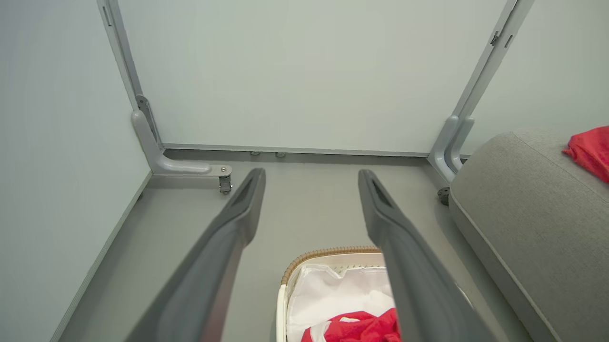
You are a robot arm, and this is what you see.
Query: From where the camera is, is the basket seen at (304, 259) the more distant one compared to the surface at (189, 107)? (yes/no)
Result: No
Query: Report the depth value at the surface at (451, 229). I need it in meters. Leave out the unit.
Result: 0.693
Query: Depth reading at the surface at (288, 242), in meters? Leave out the unit.
Result: 0.603
Query: Estimate depth: the surface at (240, 25). I need it in meters. Leave out the unit.
Result: 0.539
